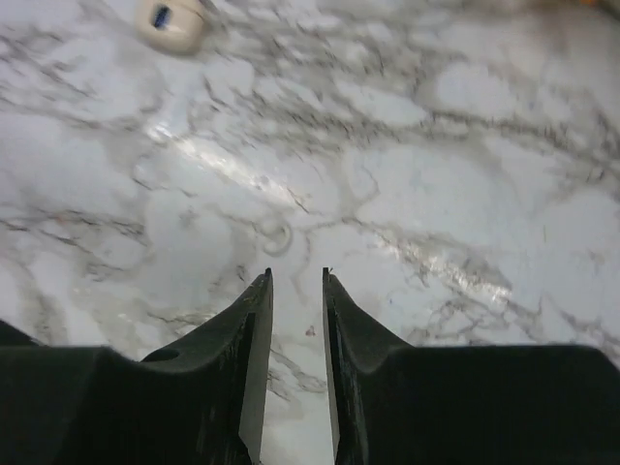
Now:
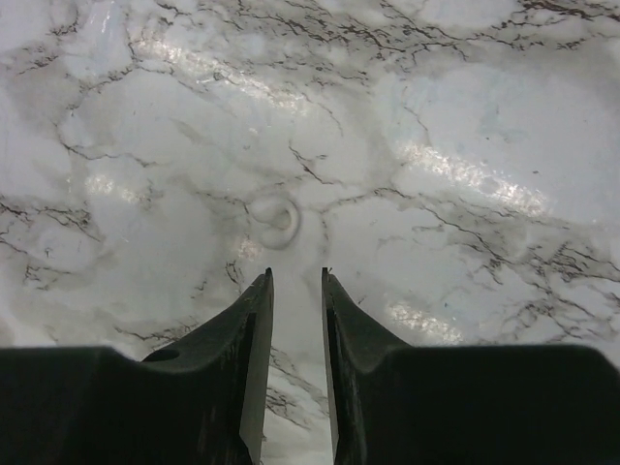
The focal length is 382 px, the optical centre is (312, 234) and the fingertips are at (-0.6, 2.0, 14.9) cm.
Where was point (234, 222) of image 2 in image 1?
[246, 237]
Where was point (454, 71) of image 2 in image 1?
[393, 148]
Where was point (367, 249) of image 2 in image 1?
[336, 259]
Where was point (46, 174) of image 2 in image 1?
[118, 199]
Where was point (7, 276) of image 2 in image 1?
[72, 270]
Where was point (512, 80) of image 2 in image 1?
[428, 156]
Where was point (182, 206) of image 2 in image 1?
[211, 224]
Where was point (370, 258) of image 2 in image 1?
[338, 265]
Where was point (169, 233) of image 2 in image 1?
[198, 243]
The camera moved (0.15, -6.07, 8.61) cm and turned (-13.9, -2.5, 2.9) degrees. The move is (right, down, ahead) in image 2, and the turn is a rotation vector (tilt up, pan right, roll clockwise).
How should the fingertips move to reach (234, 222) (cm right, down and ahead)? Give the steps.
Same point in image 1: (246, 237)
Lens distortion: small
With the camera's turn undone = (246, 237) rotated by (13.9, 2.5, -2.9) degrees = (259, 146)
Shift in y = 146 - 222 = -76 px
Pixels from centre = 146 - 234 = -88 px
Depth = (focal length * move down - pixels from centre * move ahead) / shift = (382 * (-6.07) - (-88) * 8.61) / (-76) = (-2318.74 - (-757.68)) / (-76) = -1561.06 / (-76) = 20.5 cm
Right of the camera = (x - centre x) * depth / focal length = (234 - 312) * 20.5 / 382 = -4.2 cm
Down from the camera = (y - centre y) * depth / focal length = (222 - 234) * 20.5 / 382 = -0.6 cm
Offset = (right, down, depth) - fingertips = (-4.2, -0.6, 20.5) - (-0.6, 2.0, 14.9) = (-3.6, -2.6, 5.6) cm
Would the fingertips close on that exact spot? no
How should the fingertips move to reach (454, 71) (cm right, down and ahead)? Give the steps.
Same point in image 1: (393, 148)
Lens distortion: small
With the camera's turn undone = (393, 148) rotated by (13.9, 2.5, -2.9) degrees = (412, 36)
Shift in x = 412 - 454 = -42 px
Pixels from centre = 412 - 312 = 100 px
Depth = (focal length * move right - pixels from centre * move ahead) / shift = (382 * 0.15 - 100 * 8.61) / (-42) = (57.3 - 861) / (-42) = -803.7 / (-42) = 19.1 cm
Right of the camera: about 7.2 cm
Down from the camera: about -8.3 cm
Offset = (right, down, depth) - fingertips = (7.2, -8.3, 19.1) - (-0.6, 2.0, 14.9) = (7.8, -10.3, 4.2) cm
Would the fingertips close on that exact spot? no
